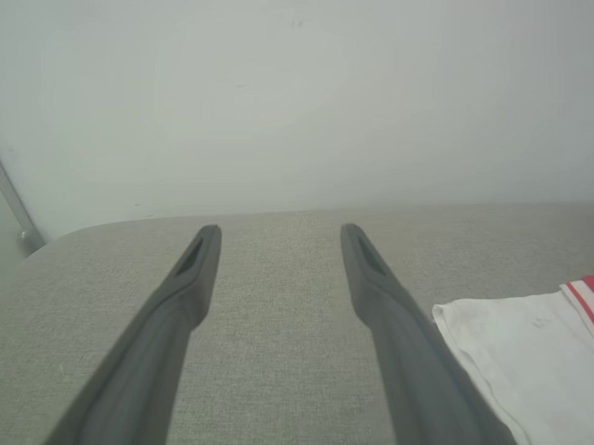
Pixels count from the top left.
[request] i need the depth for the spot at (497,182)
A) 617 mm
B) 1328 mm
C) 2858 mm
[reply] A)
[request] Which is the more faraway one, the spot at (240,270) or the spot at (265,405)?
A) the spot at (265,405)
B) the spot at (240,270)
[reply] B)
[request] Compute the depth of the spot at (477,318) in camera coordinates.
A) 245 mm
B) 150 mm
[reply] A)
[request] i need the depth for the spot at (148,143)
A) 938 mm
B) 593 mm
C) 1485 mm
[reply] B)
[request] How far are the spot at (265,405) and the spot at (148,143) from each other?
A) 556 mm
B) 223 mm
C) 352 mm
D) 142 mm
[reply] A)
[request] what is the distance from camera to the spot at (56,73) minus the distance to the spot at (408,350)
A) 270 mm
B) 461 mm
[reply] B)
